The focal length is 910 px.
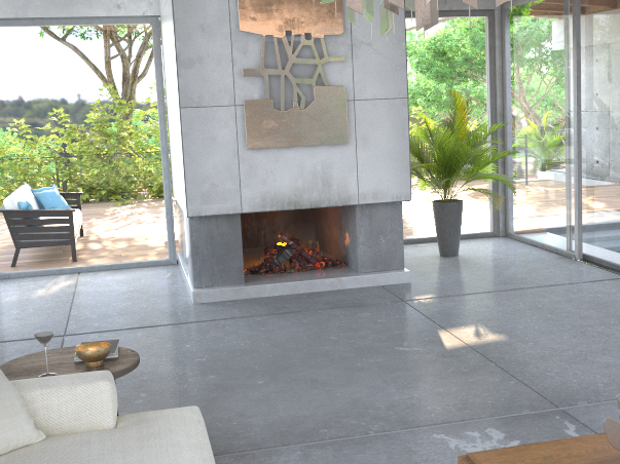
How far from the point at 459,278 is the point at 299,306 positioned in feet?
5.54

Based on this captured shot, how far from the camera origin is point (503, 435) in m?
4.61

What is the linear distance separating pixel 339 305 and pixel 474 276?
1.59 m

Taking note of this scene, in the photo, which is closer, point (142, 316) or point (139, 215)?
point (142, 316)

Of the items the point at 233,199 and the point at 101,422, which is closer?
the point at 101,422

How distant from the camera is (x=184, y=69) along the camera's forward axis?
781cm

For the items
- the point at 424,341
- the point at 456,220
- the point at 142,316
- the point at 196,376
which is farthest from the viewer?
the point at 456,220

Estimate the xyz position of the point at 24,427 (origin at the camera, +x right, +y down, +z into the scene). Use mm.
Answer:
(-1220, 839, 3997)

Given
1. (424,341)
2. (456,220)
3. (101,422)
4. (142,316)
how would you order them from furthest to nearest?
(456,220), (142,316), (424,341), (101,422)

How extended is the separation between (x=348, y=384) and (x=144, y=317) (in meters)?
2.64

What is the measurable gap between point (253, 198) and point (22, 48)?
3.29 m

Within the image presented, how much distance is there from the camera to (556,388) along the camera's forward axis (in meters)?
5.27

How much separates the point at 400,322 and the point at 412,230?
378cm

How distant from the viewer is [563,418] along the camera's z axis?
479 centimetres

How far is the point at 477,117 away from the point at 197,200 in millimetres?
4122

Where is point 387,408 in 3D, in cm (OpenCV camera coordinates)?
(44, 99, 512)

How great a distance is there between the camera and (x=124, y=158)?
390 inches

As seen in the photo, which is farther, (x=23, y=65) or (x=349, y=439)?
(x=23, y=65)

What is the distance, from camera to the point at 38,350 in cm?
682

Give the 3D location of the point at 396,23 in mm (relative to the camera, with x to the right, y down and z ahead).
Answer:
(775, -1875, 8125)

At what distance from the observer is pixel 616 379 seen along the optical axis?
5.37 metres

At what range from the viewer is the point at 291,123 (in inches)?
315

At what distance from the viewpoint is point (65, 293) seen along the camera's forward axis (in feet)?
29.1
